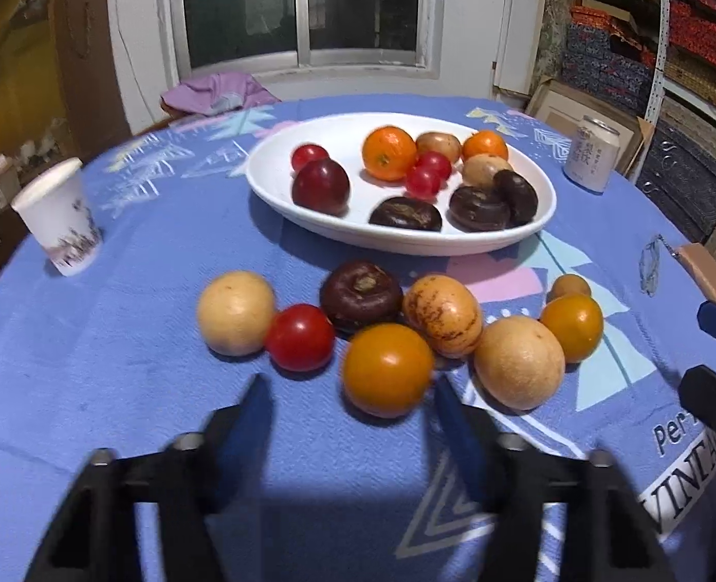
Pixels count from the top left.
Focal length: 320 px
- Which lies at a shorter distance from the camera: point column 280, row 533 or point column 351, row 92?
- point column 280, row 533
- Tell me the distance from the viewpoint to point column 563, row 195. (Unit: centimeters)
- approximately 28.8 cm
- Point column 158, row 371 from point column 280, row 533, distance? (Unit: centimeters)
- approximately 10.1 cm
- What distance separates point column 158, row 371 from the camera? (Unit: centimeters)
- approximately 13.7 cm
- depth of point column 191, row 344
(Unit: centimeters)
- approximately 14.9 cm
